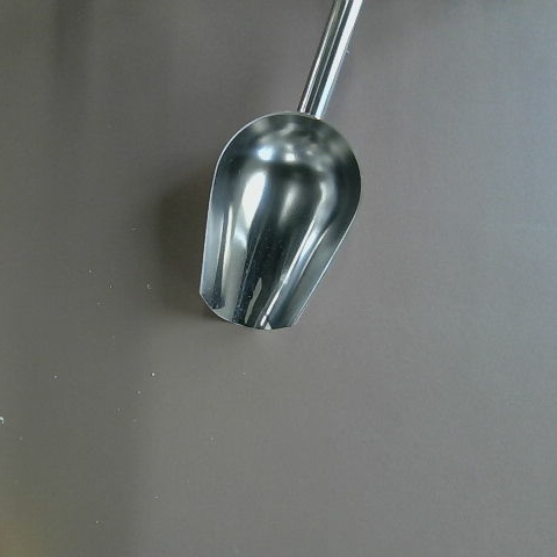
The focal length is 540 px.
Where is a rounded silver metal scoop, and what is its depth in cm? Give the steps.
Location: (288, 180)
Edge pixels: (223, 150), (358, 172)
Span in pixels = √((358 − 223)² + (172 − 150)²) = 137 px
True span ≈ 8.8 cm
Distance = focal length × true span ÷ span in pixels = 540 × 8.8 ÷ 137 = 34.7 cm
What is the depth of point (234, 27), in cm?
39.3
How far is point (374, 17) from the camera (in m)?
0.39
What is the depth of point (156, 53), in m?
0.39
